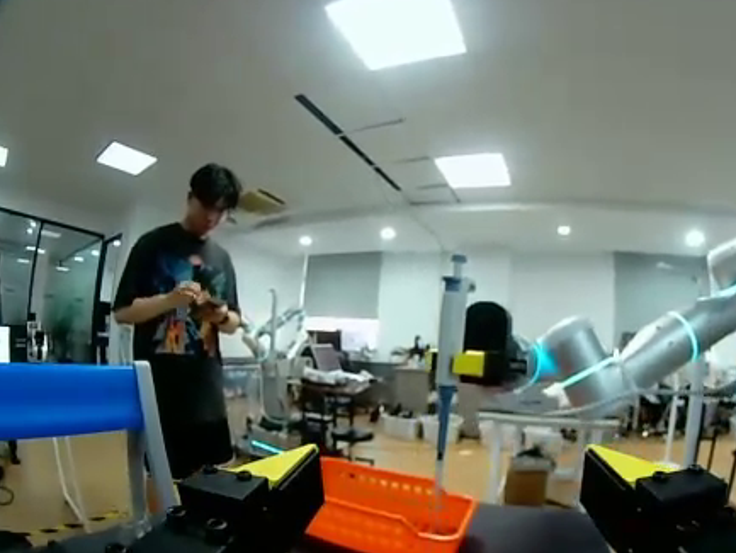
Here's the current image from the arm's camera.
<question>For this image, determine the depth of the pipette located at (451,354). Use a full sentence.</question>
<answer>Along the camera's viewing axis, the pipette located at (451,354) is 0.36 m out.</answer>
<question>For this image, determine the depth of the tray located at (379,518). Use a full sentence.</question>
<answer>Along the camera's viewing axis, the tray located at (379,518) is 0.40 m out.</answer>
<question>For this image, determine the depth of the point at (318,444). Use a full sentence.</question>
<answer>Along the camera's viewing axis, the point at (318,444) is 2.56 m out.</answer>
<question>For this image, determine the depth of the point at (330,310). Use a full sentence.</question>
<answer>Along the camera's viewing axis, the point at (330,310) is 6.33 m out.</answer>
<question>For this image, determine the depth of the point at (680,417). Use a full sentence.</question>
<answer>Along the camera's viewing axis, the point at (680,417) is 2.78 m out.</answer>
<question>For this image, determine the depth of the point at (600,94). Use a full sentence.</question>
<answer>Along the camera's viewing axis, the point at (600,94) is 1.72 m out.</answer>
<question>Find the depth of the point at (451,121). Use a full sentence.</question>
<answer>As far as I can tell, the point at (451,121) is 2.43 m from the camera.</answer>
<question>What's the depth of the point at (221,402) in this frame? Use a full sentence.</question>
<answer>The picture puts the point at (221,402) at a depth of 1.32 m.</answer>
